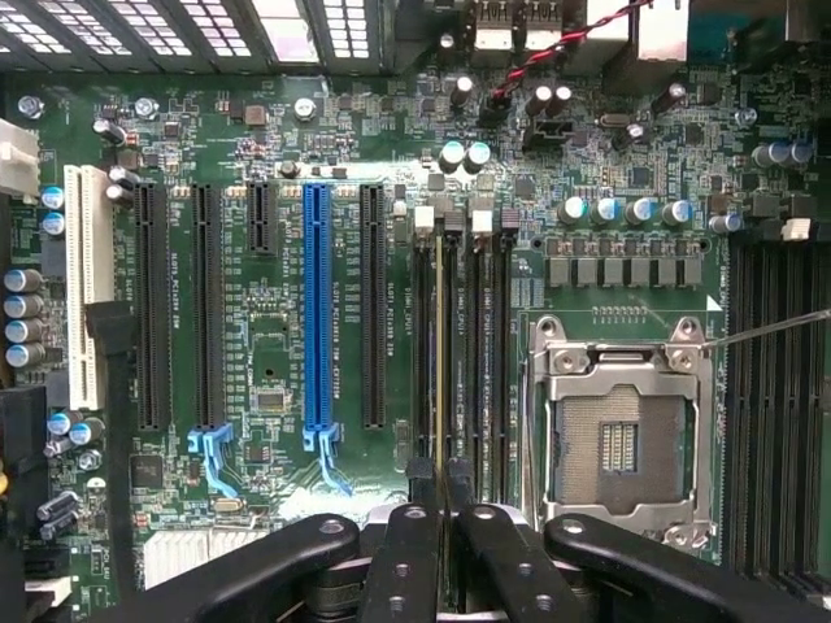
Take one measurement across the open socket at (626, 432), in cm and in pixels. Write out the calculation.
True span ≈ 7.1 cm
Edges: (537, 434), (712, 431)
Span in the image = √((712 - 537)² + (434 - 431)²) = 175 px
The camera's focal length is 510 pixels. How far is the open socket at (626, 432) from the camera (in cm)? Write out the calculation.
Distance from the camera = focal length · true span / span in the image = 510 · 7.1 / 175 = 20.7 cm
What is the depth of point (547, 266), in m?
0.195
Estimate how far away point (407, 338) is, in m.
0.196
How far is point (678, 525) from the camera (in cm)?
19.9
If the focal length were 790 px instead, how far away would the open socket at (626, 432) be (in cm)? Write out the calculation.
Distance from the camera = focal length · true span / span in the image = 790 · 7.1 / 175 = 32.1 cm
